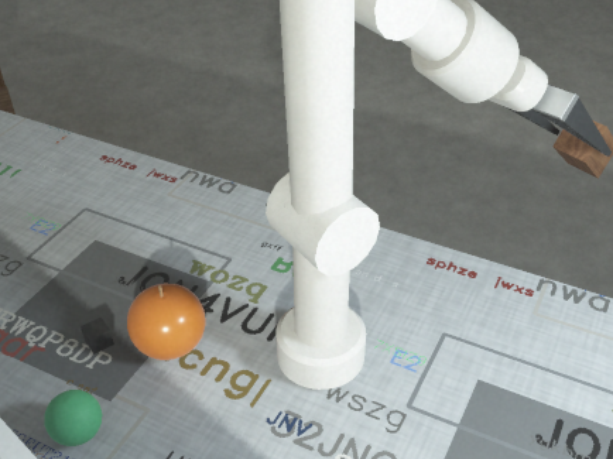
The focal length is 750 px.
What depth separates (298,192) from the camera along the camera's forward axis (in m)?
0.480

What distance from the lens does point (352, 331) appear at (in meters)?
0.580

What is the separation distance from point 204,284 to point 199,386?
0.376 feet

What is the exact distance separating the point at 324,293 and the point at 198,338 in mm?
121

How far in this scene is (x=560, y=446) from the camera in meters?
0.539

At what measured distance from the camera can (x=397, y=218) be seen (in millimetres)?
1781

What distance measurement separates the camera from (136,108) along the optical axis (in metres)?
2.176

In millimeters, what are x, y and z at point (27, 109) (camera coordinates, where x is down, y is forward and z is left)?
(-344, 2174, 800)

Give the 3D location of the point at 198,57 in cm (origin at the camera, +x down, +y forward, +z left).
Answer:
(-54.8, 241.5, 34.4)

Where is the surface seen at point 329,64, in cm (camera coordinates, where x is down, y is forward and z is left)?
(-9.1, 41.6, -1.3)

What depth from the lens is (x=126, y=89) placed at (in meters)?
2.258

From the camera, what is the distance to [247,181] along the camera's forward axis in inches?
74.74

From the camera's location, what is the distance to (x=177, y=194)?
2.543 feet

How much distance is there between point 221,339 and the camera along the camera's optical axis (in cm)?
62.1
